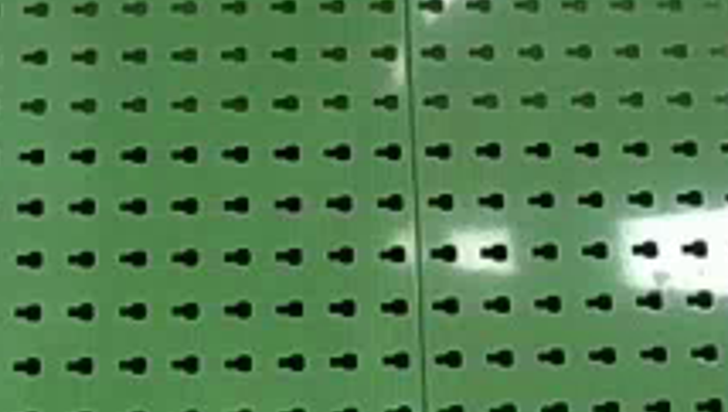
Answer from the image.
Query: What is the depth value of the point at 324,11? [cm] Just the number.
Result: 73.1
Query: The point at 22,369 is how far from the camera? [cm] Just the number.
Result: 67.6
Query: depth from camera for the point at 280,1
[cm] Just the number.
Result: 72.4
